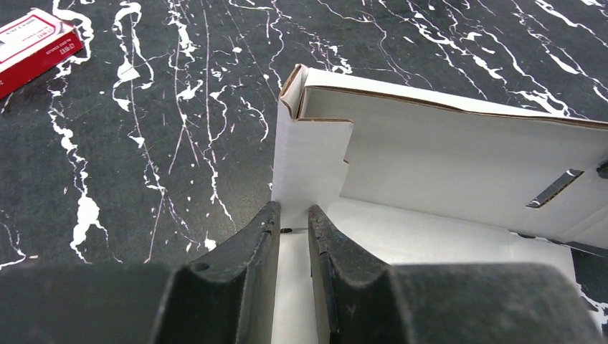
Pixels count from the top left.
fingertip approach offset of the box at column 39, row 39 (meters) = 0.119
the box at column 39, row 39 horizontal side vs hand = left
